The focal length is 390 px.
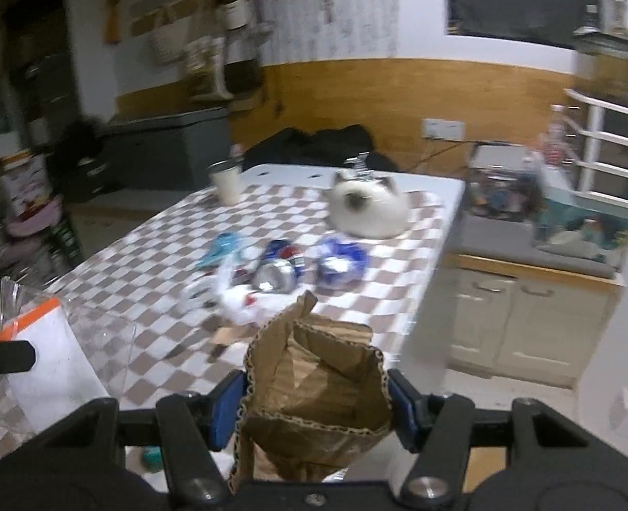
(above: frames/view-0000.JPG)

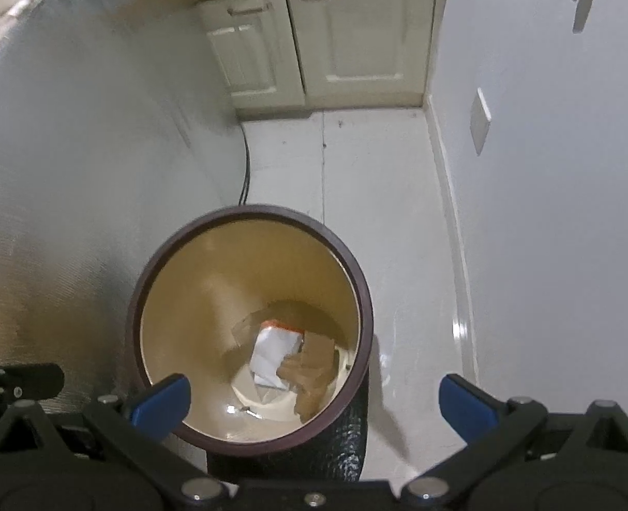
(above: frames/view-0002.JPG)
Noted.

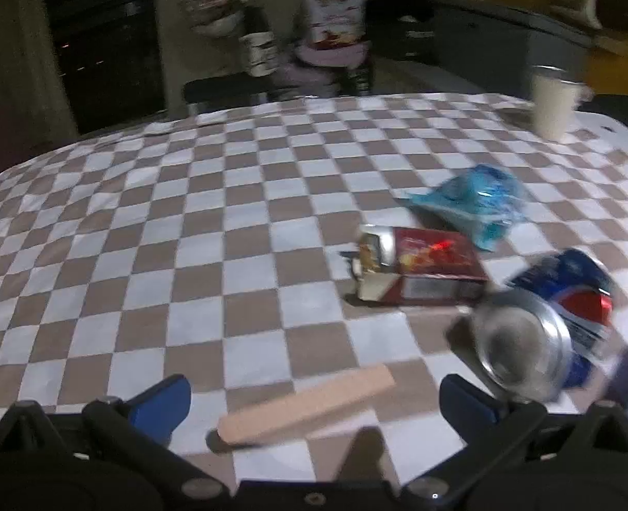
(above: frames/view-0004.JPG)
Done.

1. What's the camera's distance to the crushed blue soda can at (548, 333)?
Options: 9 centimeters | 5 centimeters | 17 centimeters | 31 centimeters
17 centimeters
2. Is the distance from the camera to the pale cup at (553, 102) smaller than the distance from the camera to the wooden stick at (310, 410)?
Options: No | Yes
No
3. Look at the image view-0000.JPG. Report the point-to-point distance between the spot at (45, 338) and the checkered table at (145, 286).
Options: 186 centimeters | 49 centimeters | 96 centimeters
49 centimeters
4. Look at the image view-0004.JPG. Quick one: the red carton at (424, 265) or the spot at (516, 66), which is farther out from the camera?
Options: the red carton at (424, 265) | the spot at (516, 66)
the spot at (516, 66)
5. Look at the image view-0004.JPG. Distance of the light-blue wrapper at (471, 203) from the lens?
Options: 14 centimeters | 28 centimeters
28 centimeters
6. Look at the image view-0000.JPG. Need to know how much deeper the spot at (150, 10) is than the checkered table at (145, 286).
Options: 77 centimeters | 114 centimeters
114 centimeters
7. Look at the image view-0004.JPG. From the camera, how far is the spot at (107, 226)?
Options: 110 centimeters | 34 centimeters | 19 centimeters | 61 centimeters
34 centimeters
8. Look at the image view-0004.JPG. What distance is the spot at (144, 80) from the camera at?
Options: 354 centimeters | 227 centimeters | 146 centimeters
227 centimeters
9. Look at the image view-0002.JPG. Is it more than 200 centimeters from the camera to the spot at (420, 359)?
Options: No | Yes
No
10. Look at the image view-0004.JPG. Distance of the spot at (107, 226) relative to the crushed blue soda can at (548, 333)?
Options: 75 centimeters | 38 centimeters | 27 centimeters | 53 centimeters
38 centimeters
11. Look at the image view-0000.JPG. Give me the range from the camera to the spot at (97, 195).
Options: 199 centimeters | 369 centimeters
199 centimeters
